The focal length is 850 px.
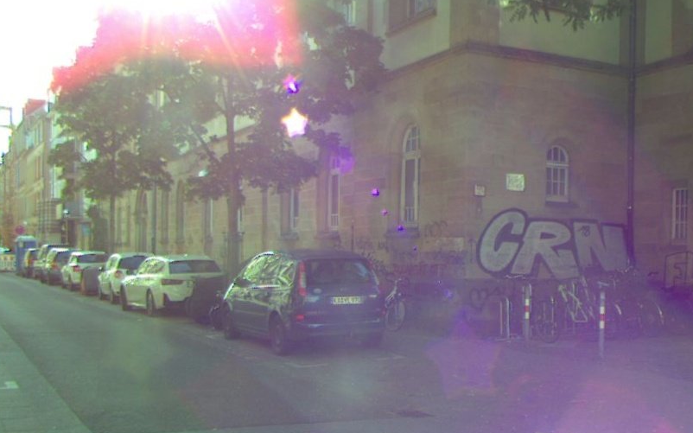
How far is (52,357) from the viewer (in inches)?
441

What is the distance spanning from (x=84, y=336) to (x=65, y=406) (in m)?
5.87

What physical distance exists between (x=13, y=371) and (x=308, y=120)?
11066 millimetres

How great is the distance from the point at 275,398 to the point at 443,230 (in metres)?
7.97

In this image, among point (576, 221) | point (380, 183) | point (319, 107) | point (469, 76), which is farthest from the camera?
point (319, 107)

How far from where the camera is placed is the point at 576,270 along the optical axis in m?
15.4

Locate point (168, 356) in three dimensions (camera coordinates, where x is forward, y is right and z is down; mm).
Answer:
(11667, -2382, 1820)

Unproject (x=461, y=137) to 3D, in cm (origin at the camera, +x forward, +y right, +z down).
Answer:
(1561, 215, -139)

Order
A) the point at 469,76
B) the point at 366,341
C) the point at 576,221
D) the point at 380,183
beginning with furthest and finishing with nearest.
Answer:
1. the point at 380,183
2. the point at 576,221
3. the point at 469,76
4. the point at 366,341

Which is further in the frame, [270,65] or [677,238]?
[270,65]

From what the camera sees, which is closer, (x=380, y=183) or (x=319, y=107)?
(x=380, y=183)

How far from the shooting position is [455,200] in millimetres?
15715

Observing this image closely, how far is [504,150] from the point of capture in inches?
630

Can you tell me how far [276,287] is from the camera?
13.0 metres

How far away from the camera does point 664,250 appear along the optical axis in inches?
637

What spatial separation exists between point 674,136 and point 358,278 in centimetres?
721

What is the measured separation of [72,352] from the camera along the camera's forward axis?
11.8 metres

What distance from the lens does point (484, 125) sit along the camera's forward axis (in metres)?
15.8

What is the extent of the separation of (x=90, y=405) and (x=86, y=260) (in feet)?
77.7

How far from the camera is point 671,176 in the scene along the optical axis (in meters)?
16.3

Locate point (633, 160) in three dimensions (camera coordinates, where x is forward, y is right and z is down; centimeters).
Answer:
(1706, 590, -113)

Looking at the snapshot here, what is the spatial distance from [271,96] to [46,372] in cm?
1047

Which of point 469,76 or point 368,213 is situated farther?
point 368,213
